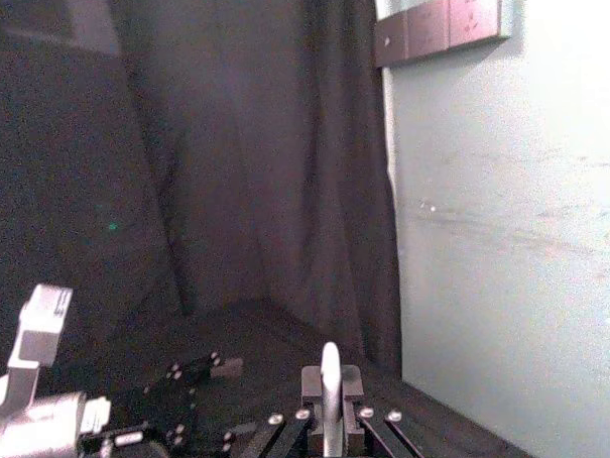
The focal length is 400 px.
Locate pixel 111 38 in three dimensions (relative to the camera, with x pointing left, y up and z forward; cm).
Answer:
(33.2, 32.6, 67.3)

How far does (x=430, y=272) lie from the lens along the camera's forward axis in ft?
2.871

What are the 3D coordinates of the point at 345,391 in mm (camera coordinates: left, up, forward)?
(-14, -58, 141)

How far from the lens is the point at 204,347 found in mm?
717

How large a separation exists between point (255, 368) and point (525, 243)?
0.507 meters

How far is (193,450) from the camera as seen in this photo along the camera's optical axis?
348mm

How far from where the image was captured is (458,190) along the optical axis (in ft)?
2.537

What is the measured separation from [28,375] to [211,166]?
1.877 ft

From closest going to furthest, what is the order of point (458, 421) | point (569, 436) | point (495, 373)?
point (458, 421), point (569, 436), point (495, 373)

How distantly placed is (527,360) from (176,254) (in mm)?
710

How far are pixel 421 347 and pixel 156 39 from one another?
858 millimetres

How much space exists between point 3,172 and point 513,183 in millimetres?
855

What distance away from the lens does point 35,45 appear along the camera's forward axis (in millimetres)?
628

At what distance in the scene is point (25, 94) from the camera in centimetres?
63.4

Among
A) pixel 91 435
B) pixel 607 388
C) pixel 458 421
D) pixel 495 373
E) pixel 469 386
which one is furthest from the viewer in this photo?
pixel 469 386

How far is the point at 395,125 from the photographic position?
34.03 inches

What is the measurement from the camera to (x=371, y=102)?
2.755ft

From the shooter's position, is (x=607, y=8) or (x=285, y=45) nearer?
(x=607, y=8)

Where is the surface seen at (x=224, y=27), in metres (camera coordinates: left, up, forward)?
(0.154, 0.383, 0.751)

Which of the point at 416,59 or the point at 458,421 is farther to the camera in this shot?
the point at 416,59

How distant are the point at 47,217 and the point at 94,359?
269 mm

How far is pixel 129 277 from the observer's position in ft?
2.551
